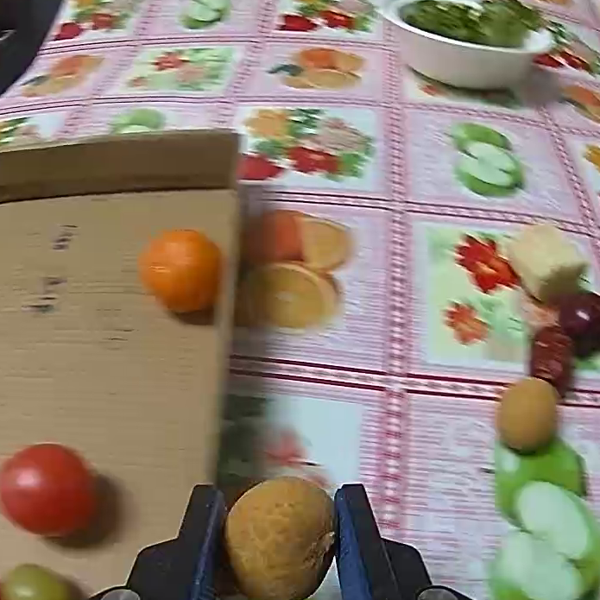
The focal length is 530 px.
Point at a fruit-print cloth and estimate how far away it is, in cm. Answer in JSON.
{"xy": [387, 188], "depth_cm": 29.7}
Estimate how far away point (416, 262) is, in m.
0.259
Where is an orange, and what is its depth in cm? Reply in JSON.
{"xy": [180, 266], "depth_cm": 21.9}
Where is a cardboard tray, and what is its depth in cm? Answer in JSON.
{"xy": [3, 309], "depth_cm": 24.6}
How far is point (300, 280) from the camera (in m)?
0.255
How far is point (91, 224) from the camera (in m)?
0.283
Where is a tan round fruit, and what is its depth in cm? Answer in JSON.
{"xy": [281, 527], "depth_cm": 10.8}
